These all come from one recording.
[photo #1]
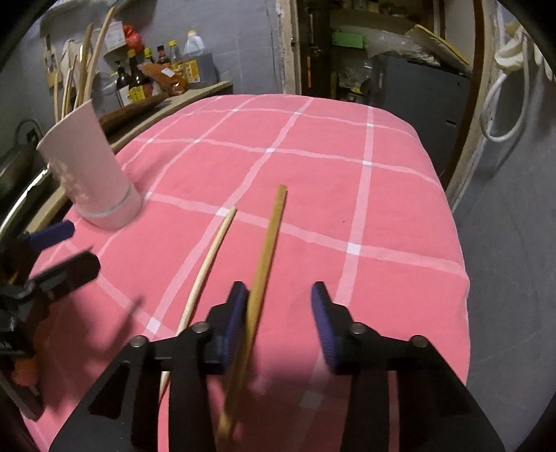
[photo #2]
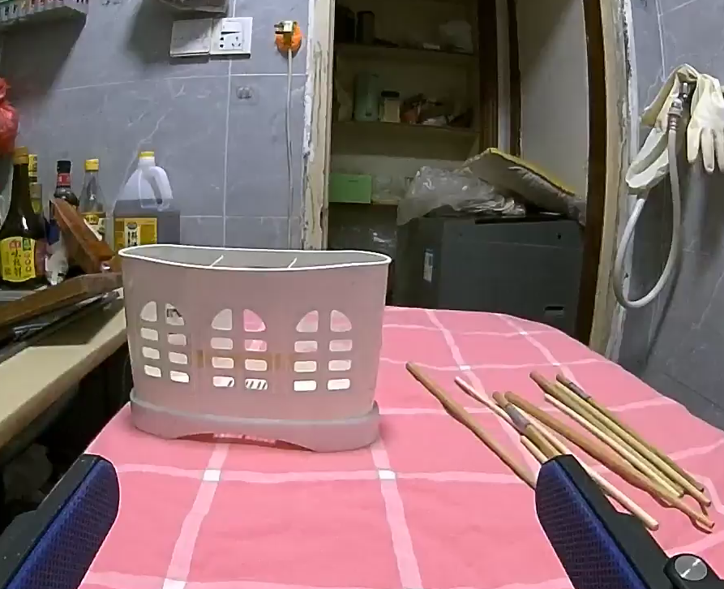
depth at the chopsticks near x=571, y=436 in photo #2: 34.6cm.
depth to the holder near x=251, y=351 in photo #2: 31.0cm.
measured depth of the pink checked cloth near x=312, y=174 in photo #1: 19.6cm.
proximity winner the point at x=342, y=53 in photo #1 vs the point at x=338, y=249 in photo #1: The point at x=338, y=249 in photo #1.
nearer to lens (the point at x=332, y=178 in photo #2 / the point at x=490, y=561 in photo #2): The point at x=490, y=561 in photo #2.
